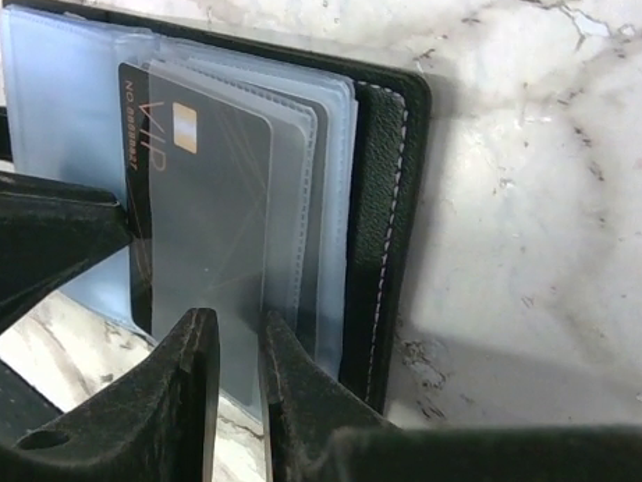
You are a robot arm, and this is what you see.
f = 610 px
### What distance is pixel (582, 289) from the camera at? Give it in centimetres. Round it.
About 11 centimetres

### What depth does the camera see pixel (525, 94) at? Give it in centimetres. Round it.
About 11 centimetres

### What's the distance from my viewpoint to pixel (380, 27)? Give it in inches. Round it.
About 5 inches

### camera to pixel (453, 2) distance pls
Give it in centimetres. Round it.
About 11 centimetres

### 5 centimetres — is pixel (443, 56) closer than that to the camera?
No

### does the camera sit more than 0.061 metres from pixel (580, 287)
Yes

